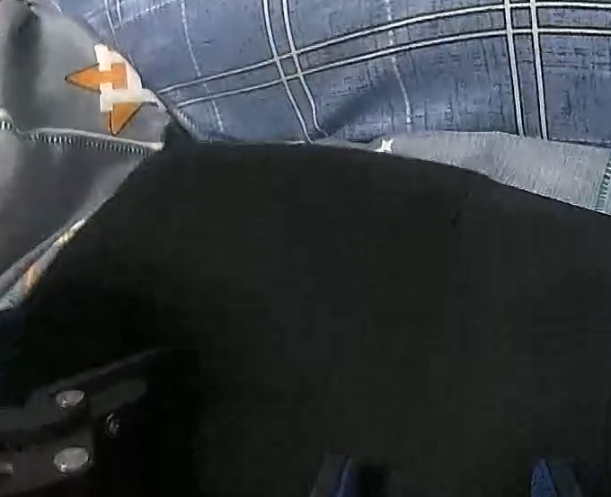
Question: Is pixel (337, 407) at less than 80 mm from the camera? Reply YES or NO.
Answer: NO.

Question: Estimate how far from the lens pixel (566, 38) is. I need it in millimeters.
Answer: 278 mm.

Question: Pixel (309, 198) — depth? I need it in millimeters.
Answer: 166 mm.

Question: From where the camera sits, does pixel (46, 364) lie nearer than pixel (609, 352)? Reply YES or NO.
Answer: NO.

